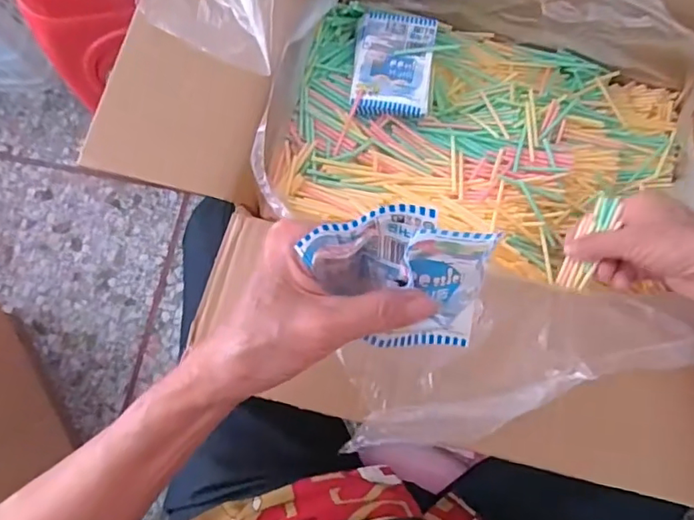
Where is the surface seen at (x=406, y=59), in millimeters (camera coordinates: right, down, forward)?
(55, -188, 500)

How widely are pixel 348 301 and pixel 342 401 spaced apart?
133 millimetres

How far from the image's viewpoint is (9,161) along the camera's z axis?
1172mm

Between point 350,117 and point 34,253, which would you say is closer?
point 350,117

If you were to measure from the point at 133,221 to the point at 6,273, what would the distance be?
277 mm

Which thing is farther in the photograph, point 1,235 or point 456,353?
point 1,235

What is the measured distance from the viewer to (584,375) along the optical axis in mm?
335

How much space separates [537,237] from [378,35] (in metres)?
0.24

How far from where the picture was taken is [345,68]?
512 millimetres

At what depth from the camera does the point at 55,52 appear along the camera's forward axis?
77.4cm

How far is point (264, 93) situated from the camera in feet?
1.38

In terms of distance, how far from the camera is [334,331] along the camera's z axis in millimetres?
257

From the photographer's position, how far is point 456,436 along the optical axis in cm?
34.2

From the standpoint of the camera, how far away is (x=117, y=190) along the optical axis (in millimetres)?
1152

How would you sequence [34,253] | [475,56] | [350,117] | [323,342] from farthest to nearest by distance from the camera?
[34,253] → [475,56] → [350,117] → [323,342]

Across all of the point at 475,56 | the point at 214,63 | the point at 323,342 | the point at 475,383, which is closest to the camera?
the point at 323,342

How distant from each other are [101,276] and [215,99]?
0.81 meters

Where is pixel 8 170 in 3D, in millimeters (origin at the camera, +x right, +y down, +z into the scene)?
(-727, -193, 1170)

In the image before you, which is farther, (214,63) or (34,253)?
(34,253)

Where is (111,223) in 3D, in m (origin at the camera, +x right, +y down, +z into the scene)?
(-0.497, -0.077, 1.147)

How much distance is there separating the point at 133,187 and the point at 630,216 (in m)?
1.01

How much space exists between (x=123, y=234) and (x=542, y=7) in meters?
0.95

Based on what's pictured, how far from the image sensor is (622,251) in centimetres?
38.0
